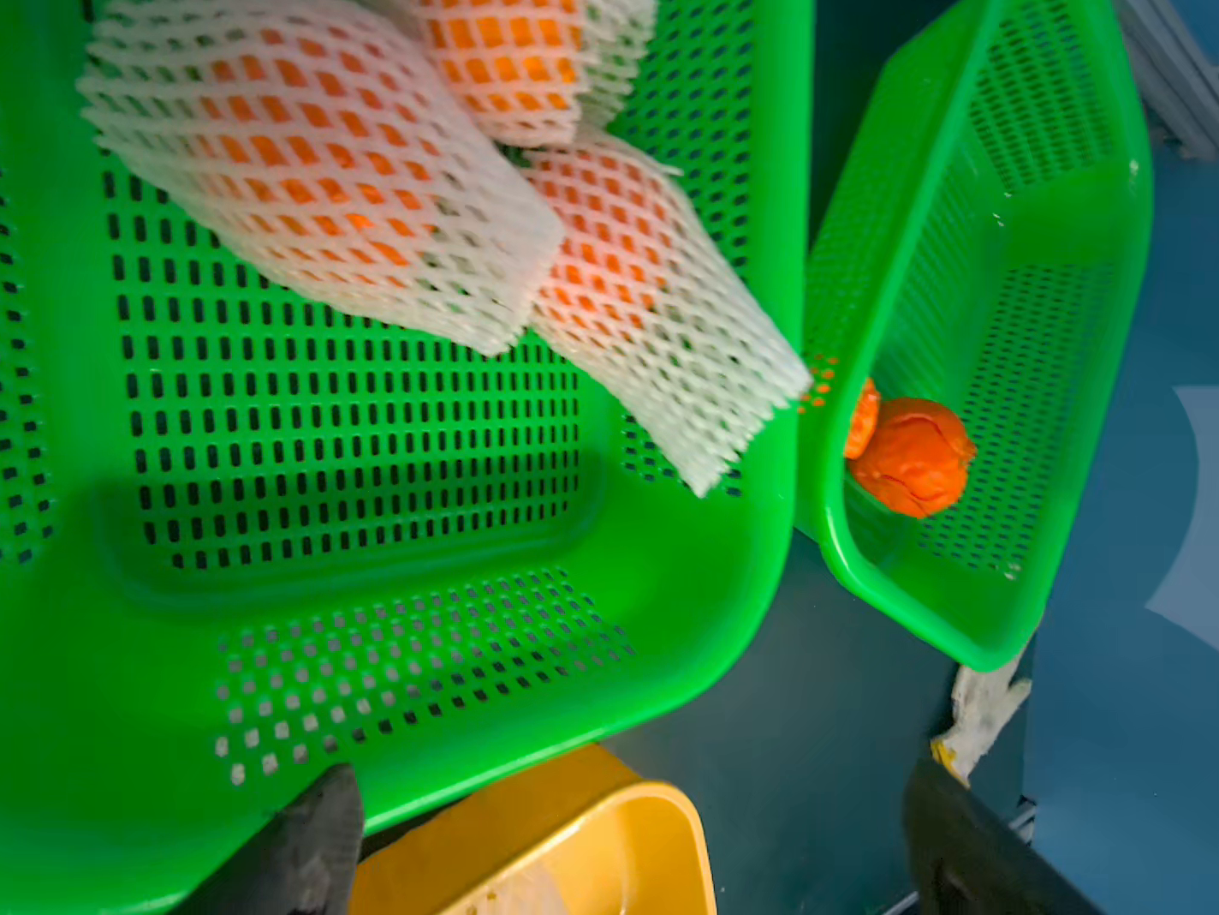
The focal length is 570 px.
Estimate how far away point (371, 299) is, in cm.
18.2
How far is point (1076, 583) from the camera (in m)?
0.627
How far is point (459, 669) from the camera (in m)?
0.198
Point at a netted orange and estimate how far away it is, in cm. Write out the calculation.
Location: (320, 145)
Opposite edges: (260, 271), (390, 25)
Size in the image = √((390 - 260)² + (271 - 25)²) = 278 px
True size ≈ 7.8 cm
Distance from the camera = focal length × true size / size in the image = 570 × 7.8 / 278 = 16.0 cm
